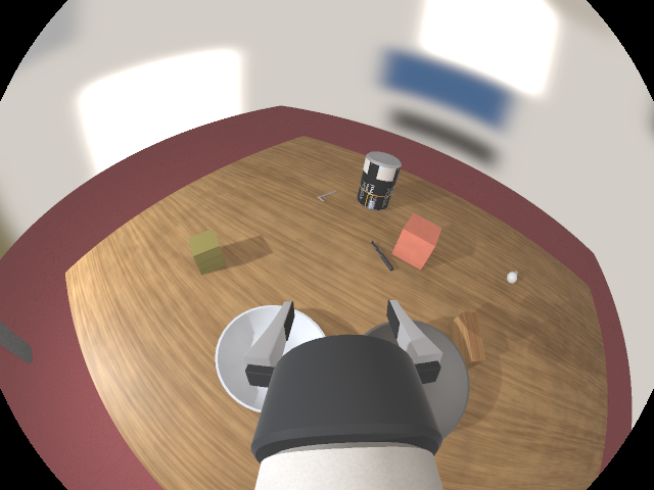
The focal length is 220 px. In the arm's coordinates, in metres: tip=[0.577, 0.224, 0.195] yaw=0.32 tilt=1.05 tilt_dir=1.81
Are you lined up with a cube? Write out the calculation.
Cube: at (206, 251)
Where the gripper would land if it went straight down: (325, 351)
Offset right in the image ≈ -0.172 m
Offset up in the image ≈ 0.113 m
Image right, in the arm's axes = (cos(yaw), sin(yaw)) = (cos(0.32), sin(0.32)) = (0.949, 0.315)
Image up, in the arm's axes = (-sin(yaw), cos(yaw)) = (-0.315, 0.949)
Move = offset right × image right + offset up × image up = -0.172 × (0.949, 0.315) + 0.113 × (-0.315, 0.949) = (-0.199, 0.053) m
Target = tip + move = (0.577, 0.224) + (-0.199, 0.053) = (0.378, 0.277) m
Distance to move = √((-0.199)² + 0.053²) = 0.206 m
Lined up (within 0.02 m)? 0.206 ≥ 0.02, so no
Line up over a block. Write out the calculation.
Block: at (468, 338)
Where the gripper would land if it went straight down: (325, 351)
Offset right in the image ≈ 0.185 m
Offset up in the image ≈ 0.002 m
Image right, in the arm's axes = (cos(yaw), sin(yaw)) = (cos(0.32), sin(0.32)) = (0.949, 0.315)
Image up, in the arm's axes = (-sin(yaw), cos(yaw)) = (-0.315, 0.949)
Move = offset right × image right + offset up × image up = 0.185 × (0.949, 0.315) + 0.002 × (-0.315, 0.949) = (0.175, 0.060) m
Target = tip + move = (0.577, 0.224) + (0.175, 0.060) = (0.752, 0.284) m
Distance to move = √(0.175² + 0.060²) = 0.185 m
Already lined up (within 0.02 m)? 0.185 ≥ 0.02, so no
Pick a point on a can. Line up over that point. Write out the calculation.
Can: at (378, 180)
Where the gripper would land if it went straight down: (325, 351)
Offset right in the image ≈ 0.092 m
Offset up in the image ≈ 0.302 m
Image right, in the arm's axes = (cos(yaw), sin(yaw)) = (cos(0.32), sin(0.32)) = (0.949, 0.315)
Image up, in the arm's axes = (-sin(yaw), cos(yaw)) = (-0.315, 0.949)
Move = offset right × image right + offset up × image up = 0.092 × (0.949, 0.315) + 0.302 × (-0.315, 0.949) = (-0.008, 0.316) m
Target = tip + move = (0.577, 0.224) + (-0.008, 0.316) = (0.569, 0.540) m
Distance to move = √((-0.008)² + 0.316²) = 0.316 m
Already lined up (within 0.02 m)? 0.316 ≥ 0.02, so no
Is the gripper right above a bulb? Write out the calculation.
Bulb: at (512, 277)
Where the gripper would land if it went straight down: (325, 351)
Offset right in the image ≈ 0.385 m
Offset up in the image ≈ 0.123 m
Image right, in the arm's axes = (cos(yaw), sin(yaw)) = (cos(0.32), sin(0.32)) = (0.949, 0.315)
Image up, in the arm's axes = (-sin(yaw), cos(yaw)) = (-0.315, 0.949)
Move = offset right × image right + offset up × image up = 0.385 × (0.949, 0.315) + 0.123 × (-0.315, 0.949) = (0.327, 0.238) m
Target = tip + move = (0.577, 0.224) + (0.327, 0.238) = (0.904, 0.462) m
Distance to move = √(0.327² + 0.238²) = 0.404 m
Lined up (within 0.02 m)? 0.404 ≥ 0.02, so no
